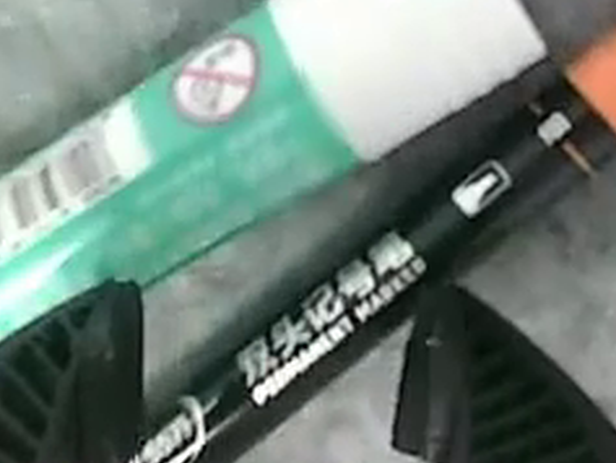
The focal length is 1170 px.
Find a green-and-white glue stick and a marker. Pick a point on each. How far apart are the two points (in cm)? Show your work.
Green-and-white glue stick: pixel (406, 27), depth ≈ 11.7 cm
Marker: pixel (601, 105), depth ≈ 12.2 cm
Difference across the image ≈ 2.2 cm
Depth difference = 12.2 - 11.7 = 0.5 cm
Distance = √(difference across the image² + depth difference²) = √(2.2² + 0.5²) = 2.3 cm
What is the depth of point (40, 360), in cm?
11.6
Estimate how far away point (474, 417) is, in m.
0.107
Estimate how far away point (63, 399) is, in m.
0.111
